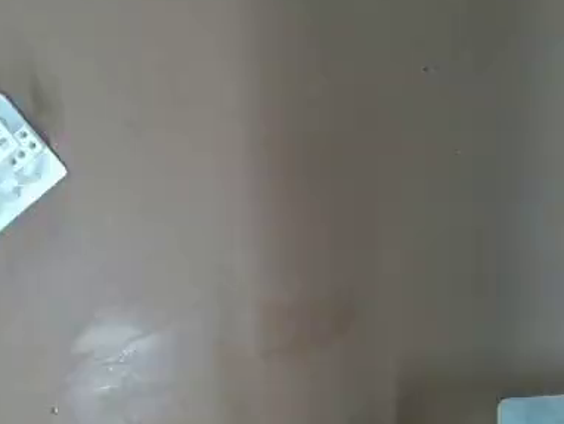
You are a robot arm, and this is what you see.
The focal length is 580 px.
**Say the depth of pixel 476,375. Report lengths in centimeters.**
63.2

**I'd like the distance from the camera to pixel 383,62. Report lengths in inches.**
23.2

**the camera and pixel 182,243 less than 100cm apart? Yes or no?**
Yes

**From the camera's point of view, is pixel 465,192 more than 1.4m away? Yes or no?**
No

